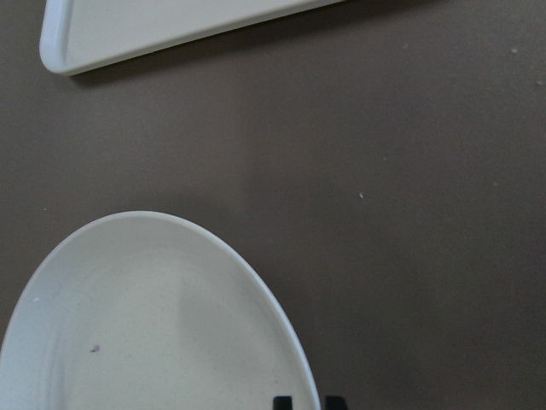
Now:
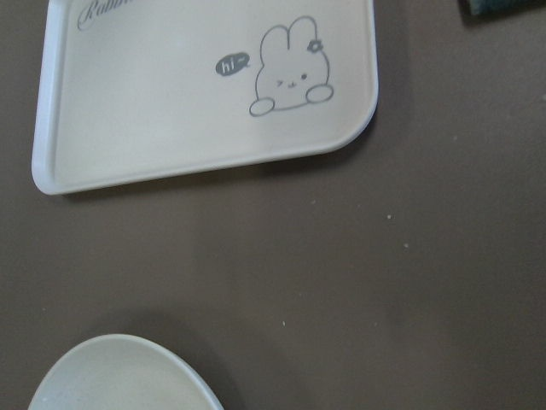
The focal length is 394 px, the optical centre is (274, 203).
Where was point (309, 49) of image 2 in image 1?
out of view
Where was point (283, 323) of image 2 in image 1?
[359, 196]
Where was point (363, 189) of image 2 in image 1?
[477, 22]
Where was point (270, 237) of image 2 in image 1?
[342, 93]
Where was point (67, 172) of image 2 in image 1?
[81, 49]
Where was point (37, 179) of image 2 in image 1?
[44, 55]
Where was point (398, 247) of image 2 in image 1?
[530, 87]
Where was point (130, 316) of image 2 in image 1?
[151, 205]
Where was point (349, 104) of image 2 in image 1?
out of view
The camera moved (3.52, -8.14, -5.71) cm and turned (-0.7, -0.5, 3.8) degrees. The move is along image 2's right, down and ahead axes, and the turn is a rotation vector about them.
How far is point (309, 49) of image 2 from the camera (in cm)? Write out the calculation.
Match in image 1: out of view, so can't triangulate
Estimated depth: about 26.3 cm
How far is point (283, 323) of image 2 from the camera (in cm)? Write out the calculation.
Match in image 1: (359, 196)
Lens distortion: small
With the camera's turn undone = (359, 196) rotated by (0.7, 0.5, -3.8) degrees = (362, 185)
Parallax in y = 185 - 323 = -138 px
Pixels from centre = 185 - 203 = -18 px
Depth = (focal length * move down - pixels from centre * move ahead) / parallax = (394 * (-8.14) - (-18) * (-5.71)) / (-138) = (-3207.16 - 102.78) / (-138) = -3309.94 / (-138) = 24.0 cm
